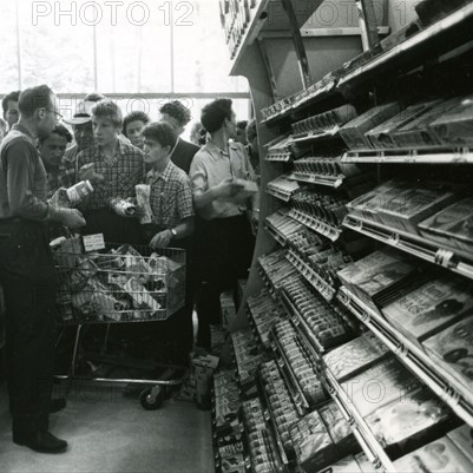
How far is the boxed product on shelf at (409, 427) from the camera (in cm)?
166.3
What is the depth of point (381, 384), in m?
1.909
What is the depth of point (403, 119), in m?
1.767
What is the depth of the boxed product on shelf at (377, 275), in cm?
198.1
